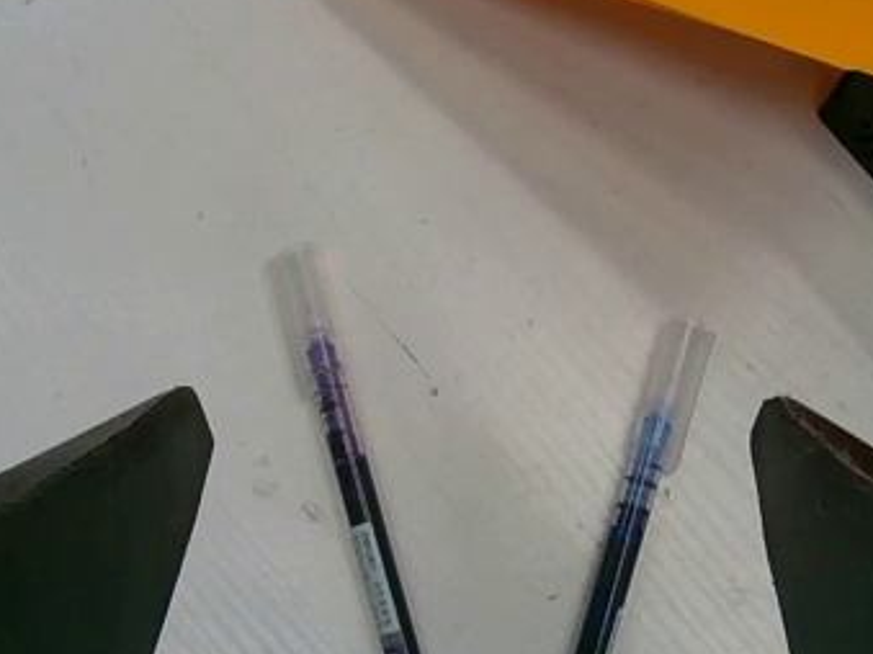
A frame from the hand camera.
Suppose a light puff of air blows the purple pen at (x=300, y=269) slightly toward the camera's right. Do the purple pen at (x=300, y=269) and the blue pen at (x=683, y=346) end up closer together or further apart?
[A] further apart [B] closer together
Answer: B
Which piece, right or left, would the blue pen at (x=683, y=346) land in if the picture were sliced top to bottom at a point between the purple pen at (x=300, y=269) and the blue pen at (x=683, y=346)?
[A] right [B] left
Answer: A
